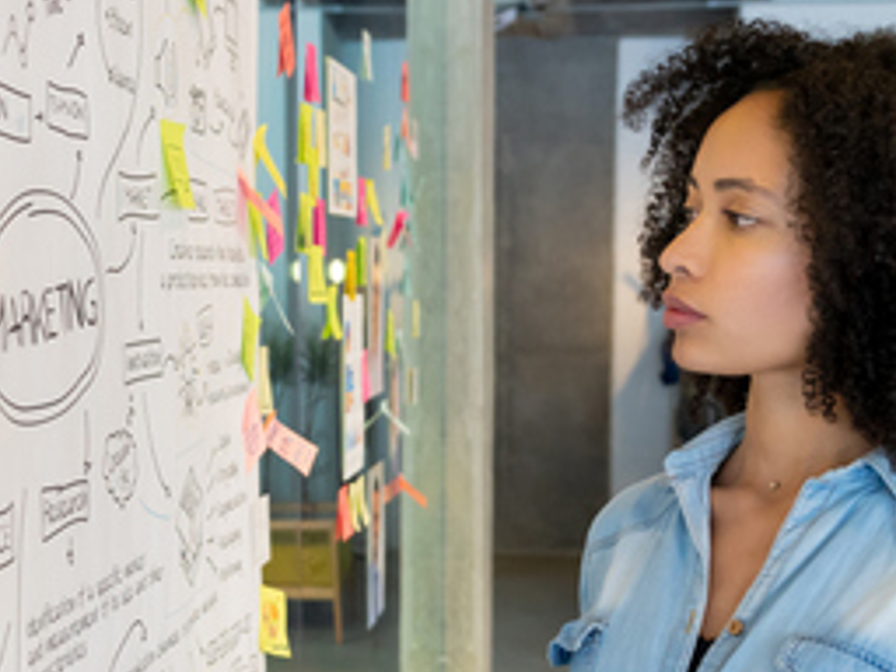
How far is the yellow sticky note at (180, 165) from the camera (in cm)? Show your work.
Opposite edges: (170, 120), (183, 210)
Actual size ≈ 8.7 cm
Size in the image = √((183 - 170)² + (210 - 120)²) = 91 px
Focal length ≈ 1520 px
Distance from the camera = focal length × actual size / size in the image = 1520 × 8.7 / 91 = 145.3 cm
